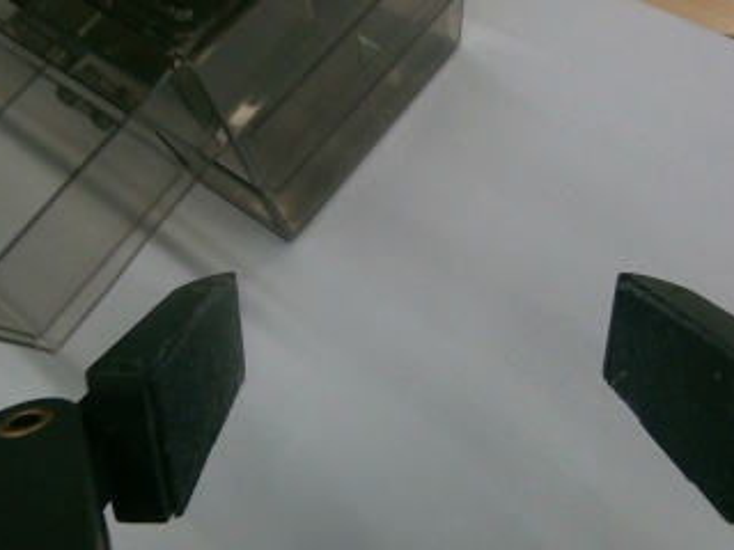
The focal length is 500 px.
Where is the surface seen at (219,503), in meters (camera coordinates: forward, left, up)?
(0.180, 0.053, -0.082)

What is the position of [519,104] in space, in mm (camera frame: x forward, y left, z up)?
(230, -71, 80)

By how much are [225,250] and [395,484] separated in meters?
0.12

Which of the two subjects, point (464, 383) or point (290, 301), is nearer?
point (464, 383)

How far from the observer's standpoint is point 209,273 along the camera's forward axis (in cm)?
21.6

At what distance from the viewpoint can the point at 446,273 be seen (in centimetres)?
20.3

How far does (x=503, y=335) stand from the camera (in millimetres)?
191

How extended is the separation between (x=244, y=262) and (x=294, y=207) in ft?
0.12

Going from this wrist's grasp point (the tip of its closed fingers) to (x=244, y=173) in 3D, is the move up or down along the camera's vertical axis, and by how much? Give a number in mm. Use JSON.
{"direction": "up", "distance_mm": 44}

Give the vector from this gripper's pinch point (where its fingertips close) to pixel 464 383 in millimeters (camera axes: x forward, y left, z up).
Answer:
(74, -24, -32)

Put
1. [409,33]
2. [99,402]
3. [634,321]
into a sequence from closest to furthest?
[99,402]
[634,321]
[409,33]

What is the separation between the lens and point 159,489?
7.0 centimetres

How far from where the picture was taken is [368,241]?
21.2 cm

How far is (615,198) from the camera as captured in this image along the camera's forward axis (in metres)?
0.21

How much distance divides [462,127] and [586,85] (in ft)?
0.20

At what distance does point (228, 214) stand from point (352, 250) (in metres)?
0.06

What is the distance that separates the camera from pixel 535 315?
0.19 meters

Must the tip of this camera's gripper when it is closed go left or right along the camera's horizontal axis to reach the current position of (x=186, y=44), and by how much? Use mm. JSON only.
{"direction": "left", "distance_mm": 57}

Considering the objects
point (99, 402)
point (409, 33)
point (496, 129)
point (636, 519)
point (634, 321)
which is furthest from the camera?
point (496, 129)

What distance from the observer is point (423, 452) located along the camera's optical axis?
0.586ft

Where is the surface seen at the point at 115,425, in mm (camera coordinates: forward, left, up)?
(67, 34, -20)

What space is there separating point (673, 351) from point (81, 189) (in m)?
0.13

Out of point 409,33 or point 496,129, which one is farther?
point 496,129

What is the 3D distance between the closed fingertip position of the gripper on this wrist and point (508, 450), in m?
0.09

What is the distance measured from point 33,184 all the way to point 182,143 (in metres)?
0.15

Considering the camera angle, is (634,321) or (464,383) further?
(464,383)

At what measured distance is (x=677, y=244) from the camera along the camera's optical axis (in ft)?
0.64
